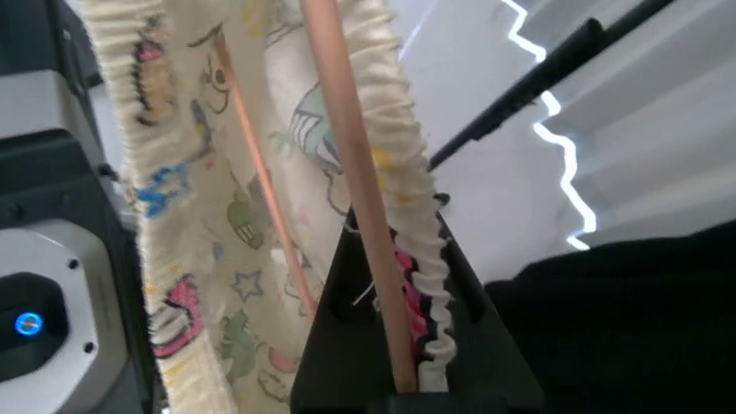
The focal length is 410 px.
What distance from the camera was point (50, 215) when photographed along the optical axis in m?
0.314

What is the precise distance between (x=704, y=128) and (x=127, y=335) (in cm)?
127.9

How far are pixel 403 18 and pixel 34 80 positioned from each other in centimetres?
119.8

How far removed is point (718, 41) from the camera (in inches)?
38.91

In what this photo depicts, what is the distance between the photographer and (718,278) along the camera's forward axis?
430 millimetres

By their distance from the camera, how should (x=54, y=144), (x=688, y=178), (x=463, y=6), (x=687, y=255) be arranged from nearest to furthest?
(x=54, y=144) → (x=687, y=255) → (x=688, y=178) → (x=463, y=6)

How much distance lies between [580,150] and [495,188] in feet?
1.163

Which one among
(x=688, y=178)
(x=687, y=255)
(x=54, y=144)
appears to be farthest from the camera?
(x=688, y=178)

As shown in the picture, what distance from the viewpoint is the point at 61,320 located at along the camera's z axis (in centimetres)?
28.8

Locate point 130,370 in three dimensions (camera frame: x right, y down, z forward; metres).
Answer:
(-0.178, 0.122, 0.298)

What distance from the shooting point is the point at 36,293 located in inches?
11.57

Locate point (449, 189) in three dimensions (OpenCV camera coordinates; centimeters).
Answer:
(24.1, -5.1, 122.6)

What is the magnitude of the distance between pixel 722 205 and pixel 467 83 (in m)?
0.742

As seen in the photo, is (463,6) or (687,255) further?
(463,6)

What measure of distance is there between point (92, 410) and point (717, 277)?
0.586m

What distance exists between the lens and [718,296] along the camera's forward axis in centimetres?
41.5

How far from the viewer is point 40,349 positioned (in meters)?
0.284

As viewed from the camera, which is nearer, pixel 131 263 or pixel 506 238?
pixel 131 263

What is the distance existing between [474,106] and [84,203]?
3.917 feet

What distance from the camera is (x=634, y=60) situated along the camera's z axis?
45.54 inches

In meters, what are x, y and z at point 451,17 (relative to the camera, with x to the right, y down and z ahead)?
(0.282, -0.640, 1.383)

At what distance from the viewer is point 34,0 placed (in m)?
0.315
